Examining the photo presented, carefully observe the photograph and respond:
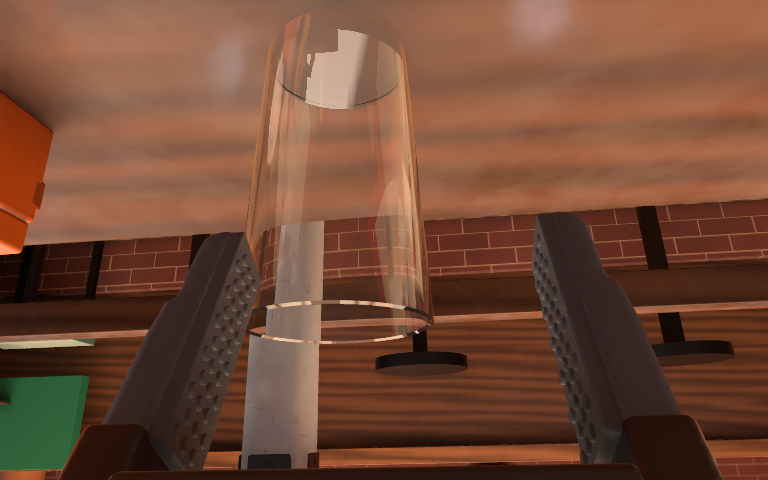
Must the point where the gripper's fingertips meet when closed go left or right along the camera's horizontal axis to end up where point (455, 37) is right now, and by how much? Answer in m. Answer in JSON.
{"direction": "right", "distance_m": 0.024}

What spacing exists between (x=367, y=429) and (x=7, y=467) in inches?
56.59

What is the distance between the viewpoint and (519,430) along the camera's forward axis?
2068 mm

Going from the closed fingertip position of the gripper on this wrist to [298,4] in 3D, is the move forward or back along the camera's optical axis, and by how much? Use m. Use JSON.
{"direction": "forward", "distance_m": 0.041}

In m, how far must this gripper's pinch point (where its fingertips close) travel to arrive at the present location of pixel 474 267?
2.19

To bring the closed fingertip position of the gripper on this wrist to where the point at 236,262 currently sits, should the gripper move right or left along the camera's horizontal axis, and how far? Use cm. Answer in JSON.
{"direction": "left", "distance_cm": 3.5}

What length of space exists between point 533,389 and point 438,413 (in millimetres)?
393

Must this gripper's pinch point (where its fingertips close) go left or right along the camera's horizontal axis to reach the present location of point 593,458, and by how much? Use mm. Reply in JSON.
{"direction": "right", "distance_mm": 33}

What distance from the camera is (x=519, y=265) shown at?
2.27 m

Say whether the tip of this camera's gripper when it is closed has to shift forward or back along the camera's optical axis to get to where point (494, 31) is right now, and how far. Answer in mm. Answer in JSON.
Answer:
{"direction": "forward", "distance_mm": 55}

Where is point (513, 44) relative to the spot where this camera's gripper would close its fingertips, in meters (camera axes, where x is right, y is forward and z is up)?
(0.045, 0.061, 0.073)

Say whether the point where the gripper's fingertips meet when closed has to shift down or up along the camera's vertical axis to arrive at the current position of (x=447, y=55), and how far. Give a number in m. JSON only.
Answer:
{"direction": "up", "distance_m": 0.071}

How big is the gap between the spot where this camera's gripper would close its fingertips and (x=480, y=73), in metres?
0.11

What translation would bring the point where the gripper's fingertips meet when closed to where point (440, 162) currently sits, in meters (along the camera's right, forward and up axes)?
(0.028, 0.141, 0.042)

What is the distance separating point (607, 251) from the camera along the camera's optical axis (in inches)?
88.35

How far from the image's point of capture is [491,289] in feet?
2.79

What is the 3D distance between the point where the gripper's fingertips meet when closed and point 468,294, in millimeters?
739

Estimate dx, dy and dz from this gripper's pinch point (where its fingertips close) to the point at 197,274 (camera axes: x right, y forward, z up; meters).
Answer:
(-0.043, -0.014, -0.006)

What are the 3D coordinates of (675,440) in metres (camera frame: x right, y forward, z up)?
(0.041, 0.075, -0.028)

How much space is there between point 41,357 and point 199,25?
8.986 feet
